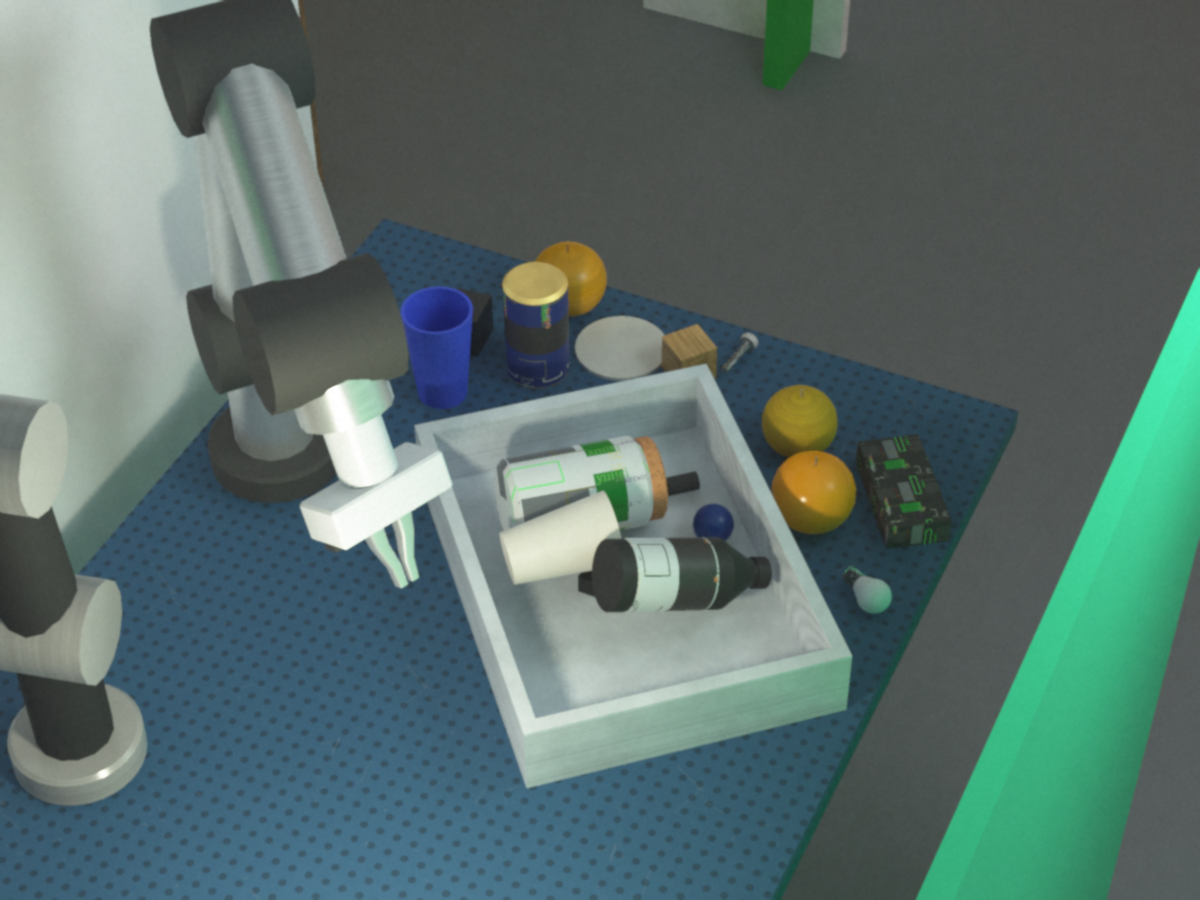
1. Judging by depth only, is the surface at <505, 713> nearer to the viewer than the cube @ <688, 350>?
yes
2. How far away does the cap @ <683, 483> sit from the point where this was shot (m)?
Roughly 2.3 m from the viewpoint.
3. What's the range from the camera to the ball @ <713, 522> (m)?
Close to 2.2 m.
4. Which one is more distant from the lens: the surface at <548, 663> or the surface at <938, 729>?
The more distant is the surface at <938, 729>.
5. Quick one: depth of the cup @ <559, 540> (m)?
Roughly 2.1 m from the viewpoint.
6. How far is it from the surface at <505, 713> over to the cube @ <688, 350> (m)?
About 0.5 m, straight-line.
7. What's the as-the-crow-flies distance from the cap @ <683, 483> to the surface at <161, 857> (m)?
Roughly 0.6 m.
